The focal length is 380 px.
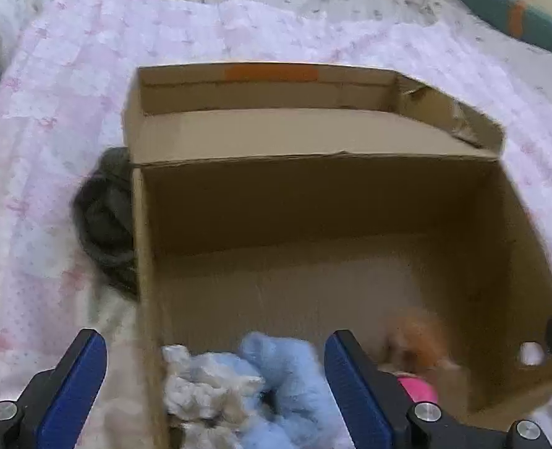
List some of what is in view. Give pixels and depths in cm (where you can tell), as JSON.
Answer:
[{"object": "teal bolster", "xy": [535, 28]}, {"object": "open cardboard box", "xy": [318, 208], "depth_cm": 27.7}]

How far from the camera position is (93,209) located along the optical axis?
0.937 ft

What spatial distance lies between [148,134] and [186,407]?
0.618 ft

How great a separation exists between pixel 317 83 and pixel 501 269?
10.29 inches

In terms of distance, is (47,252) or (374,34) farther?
(374,34)

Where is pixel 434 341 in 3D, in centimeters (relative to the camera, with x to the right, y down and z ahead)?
(13.4, 9.5, 28.7)

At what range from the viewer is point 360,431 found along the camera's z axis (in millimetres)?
86

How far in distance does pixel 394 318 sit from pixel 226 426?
17.6cm

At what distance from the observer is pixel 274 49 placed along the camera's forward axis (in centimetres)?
60.3

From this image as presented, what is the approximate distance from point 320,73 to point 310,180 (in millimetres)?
197

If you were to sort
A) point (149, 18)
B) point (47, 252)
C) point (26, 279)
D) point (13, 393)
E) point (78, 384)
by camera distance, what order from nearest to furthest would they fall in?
point (78, 384) → point (13, 393) → point (26, 279) → point (47, 252) → point (149, 18)

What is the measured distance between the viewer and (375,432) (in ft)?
0.256

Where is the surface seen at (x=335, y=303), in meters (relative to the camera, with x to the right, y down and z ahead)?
(0.047, 0.062, 0.293)

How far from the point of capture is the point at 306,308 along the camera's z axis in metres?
0.285

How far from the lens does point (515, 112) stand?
0.613 metres

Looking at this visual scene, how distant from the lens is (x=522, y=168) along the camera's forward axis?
48.3 cm

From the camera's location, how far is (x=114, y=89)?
45.2 cm

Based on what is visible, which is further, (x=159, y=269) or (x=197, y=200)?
(x=159, y=269)
